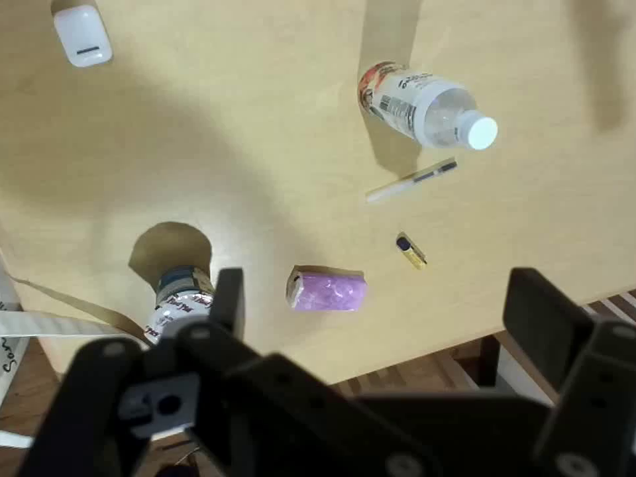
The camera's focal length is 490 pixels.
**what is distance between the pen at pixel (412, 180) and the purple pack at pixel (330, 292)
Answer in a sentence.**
From the pen at pixel (412, 180) to the purple pack at pixel (330, 292) it is 197 mm.

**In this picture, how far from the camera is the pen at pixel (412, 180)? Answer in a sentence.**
As far as I can tell, the pen at pixel (412, 180) is 693 mm from the camera.

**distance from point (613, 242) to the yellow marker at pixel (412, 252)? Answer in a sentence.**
The straight-line distance between point (613, 242) and the yellow marker at pixel (412, 252) is 423 mm.

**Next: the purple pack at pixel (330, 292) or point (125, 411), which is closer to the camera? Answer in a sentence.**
Looking at the purple pack at pixel (330, 292) and point (125, 411), what sits nearer the lens is point (125, 411).

